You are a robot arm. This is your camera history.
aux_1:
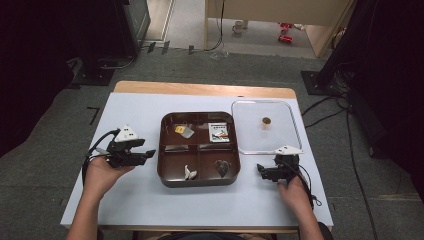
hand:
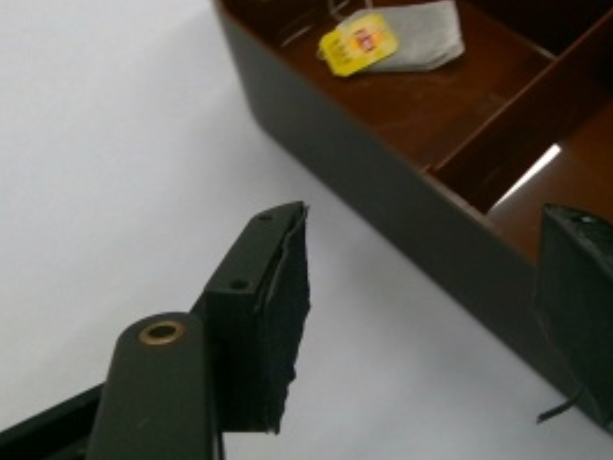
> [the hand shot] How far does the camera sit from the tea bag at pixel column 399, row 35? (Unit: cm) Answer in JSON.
{"estimate_cm": 23.0}
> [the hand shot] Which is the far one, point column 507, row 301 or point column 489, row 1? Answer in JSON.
{"estimate": "point column 489, row 1"}
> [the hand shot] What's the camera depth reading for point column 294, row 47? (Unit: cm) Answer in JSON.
{"estimate_cm": 24.1}
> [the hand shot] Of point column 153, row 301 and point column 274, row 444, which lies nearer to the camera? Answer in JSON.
{"estimate": "point column 274, row 444"}
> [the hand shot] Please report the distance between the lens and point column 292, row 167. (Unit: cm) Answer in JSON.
{"estimate_cm": 21.7}
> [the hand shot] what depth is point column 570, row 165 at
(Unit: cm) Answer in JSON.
{"estimate_cm": 19.5}
